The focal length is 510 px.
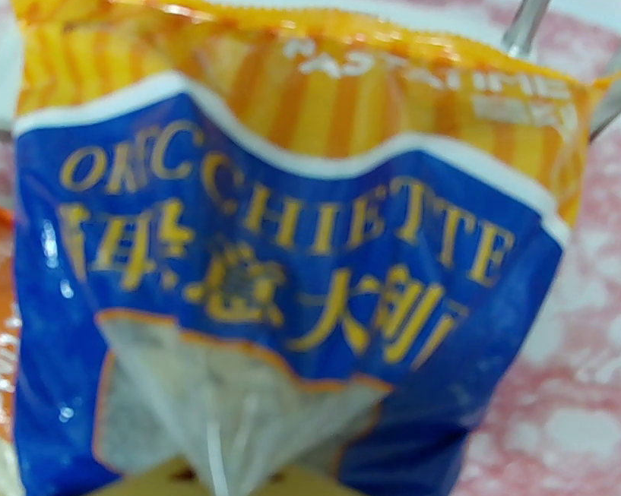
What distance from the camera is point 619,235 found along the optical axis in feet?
1.331

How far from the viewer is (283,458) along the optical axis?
0.272ft

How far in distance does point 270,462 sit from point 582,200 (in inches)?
17.10

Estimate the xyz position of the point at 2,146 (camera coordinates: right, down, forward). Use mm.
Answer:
(-295, -98, 418)

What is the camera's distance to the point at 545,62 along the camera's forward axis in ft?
1.573

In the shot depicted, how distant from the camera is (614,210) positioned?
0.415m

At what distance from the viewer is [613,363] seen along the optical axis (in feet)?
1.187

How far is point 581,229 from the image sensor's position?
0.407m

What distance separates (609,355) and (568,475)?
10.6cm

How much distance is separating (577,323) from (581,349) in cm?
2.2

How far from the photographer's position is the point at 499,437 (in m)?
0.340

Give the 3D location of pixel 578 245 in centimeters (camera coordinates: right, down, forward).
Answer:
(24.0, 0.1, 40.0)

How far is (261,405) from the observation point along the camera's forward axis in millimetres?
89

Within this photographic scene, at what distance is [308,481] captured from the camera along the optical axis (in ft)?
0.251

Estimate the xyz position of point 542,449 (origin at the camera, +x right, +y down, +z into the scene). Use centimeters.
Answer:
(18.6, 15.5, 33.6)
